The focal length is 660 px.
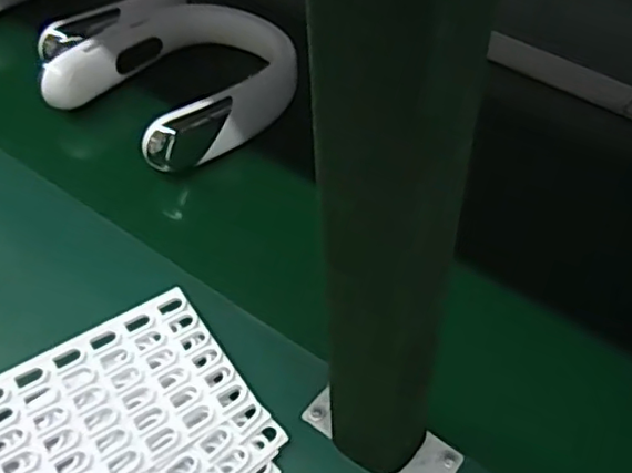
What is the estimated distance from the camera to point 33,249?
0.710 meters

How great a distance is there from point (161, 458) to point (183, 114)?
292 millimetres

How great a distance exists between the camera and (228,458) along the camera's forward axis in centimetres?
40.2

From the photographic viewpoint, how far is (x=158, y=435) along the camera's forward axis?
40.6cm

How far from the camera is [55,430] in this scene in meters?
0.415

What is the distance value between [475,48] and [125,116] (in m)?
0.550

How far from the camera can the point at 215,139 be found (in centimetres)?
58.8

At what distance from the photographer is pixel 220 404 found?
41.7 cm

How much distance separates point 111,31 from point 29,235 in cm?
21.8

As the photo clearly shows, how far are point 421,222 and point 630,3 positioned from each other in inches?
37.86

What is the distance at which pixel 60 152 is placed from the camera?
2.273 feet

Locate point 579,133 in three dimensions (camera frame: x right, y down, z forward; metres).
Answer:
(0.279, -0.109, 0.660)

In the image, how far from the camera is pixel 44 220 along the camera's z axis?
0.704 meters

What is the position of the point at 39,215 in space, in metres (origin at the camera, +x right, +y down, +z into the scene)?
(-0.267, -0.021, 0.704)

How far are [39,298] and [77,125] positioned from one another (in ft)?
0.598

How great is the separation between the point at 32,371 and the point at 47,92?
28.8cm

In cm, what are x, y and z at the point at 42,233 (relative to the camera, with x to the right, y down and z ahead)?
(-26.4, -0.3, 70.4)

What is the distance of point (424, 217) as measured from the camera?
25.0cm
